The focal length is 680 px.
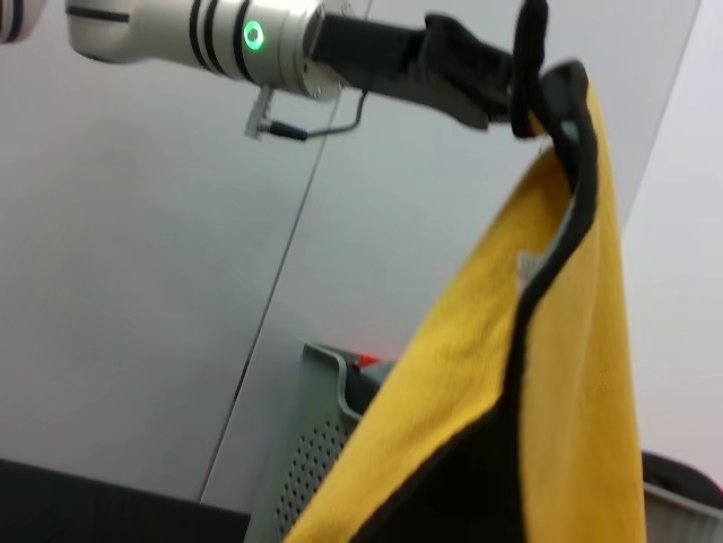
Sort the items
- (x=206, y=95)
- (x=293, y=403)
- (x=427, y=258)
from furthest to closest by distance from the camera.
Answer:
(x=427, y=258) > (x=206, y=95) > (x=293, y=403)

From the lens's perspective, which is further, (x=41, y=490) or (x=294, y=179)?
(x=294, y=179)

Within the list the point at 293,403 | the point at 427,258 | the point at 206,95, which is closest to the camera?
the point at 293,403

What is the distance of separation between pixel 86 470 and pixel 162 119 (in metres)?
0.340

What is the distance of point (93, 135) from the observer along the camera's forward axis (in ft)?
2.080

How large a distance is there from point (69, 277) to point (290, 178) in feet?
0.754

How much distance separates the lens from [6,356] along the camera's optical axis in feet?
2.069

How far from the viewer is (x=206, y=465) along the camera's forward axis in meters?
0.696

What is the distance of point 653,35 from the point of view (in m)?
0.845

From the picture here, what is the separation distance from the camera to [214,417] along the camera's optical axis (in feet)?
2.282

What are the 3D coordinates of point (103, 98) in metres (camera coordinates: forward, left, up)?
(0.633, 0.244, 0.160)

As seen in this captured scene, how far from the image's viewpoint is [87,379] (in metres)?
0.653

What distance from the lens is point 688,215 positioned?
0.780 meters

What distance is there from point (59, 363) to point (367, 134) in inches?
14.83

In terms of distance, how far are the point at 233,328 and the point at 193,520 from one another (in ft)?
0.602

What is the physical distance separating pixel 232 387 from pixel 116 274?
159mm

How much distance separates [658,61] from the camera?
2.798 feet

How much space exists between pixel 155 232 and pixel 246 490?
0.916 feet

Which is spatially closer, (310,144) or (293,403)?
(293,403)

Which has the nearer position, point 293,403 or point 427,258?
point 293,403

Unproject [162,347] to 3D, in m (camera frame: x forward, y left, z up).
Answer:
(0.672, 0.203, -0.073)

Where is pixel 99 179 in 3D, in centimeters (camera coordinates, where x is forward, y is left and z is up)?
(64.0, 25.0, 8.7)

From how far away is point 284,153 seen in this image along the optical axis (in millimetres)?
693
